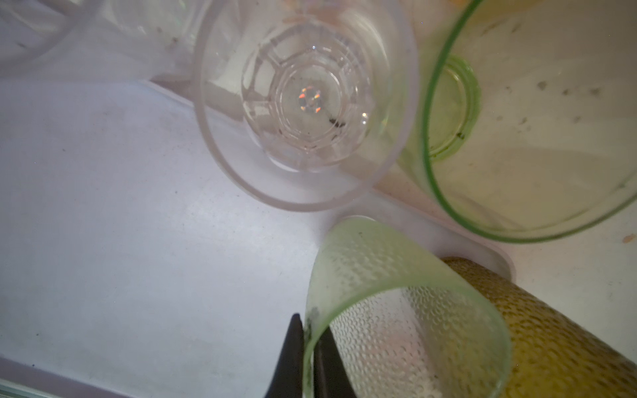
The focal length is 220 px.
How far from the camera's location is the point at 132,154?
0.14 metres

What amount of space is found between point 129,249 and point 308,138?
14.6cm

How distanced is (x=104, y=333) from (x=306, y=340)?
0.21 metres

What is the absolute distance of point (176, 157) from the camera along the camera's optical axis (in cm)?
13.7

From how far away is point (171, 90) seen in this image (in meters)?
0.12

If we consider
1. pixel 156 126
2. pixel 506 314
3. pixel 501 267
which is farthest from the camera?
pixel 501 267

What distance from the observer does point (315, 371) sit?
6.9cm

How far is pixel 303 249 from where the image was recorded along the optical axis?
0.16 m

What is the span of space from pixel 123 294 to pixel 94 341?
0.198 ft

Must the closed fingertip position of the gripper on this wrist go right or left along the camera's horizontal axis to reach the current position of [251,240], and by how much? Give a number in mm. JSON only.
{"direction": "left", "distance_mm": 37}

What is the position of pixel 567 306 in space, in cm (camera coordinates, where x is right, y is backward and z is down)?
(20.3, -17.2, 7.8)

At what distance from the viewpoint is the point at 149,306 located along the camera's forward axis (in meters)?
0.17

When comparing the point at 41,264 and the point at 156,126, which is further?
the point at 41,264

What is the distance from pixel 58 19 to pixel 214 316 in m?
0.20

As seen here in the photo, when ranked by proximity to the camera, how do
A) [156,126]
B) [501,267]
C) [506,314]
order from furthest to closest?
[501,267], [156,126], [506,314]

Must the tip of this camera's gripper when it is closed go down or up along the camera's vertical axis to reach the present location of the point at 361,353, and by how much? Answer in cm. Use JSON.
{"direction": "down", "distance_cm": 2.5}

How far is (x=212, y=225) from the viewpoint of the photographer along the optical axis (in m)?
0.15

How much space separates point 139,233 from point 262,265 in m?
0.09

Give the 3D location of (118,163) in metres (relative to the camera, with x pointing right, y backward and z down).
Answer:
(-0.116, -0.139, -0.021)

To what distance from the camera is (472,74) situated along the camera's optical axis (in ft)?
0.40

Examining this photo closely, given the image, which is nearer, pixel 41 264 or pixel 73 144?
pixel 73 144

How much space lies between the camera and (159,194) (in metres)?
0.14

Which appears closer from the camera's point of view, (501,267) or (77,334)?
(501,267)

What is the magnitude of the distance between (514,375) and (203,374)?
222 mm

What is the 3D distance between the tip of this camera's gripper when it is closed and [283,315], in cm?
9.1

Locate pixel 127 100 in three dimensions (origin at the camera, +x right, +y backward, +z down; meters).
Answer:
(-0.102, -0.127, -0.053)

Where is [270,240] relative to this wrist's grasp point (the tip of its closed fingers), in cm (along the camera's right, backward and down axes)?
(-2.3, -6.1, -2.3)
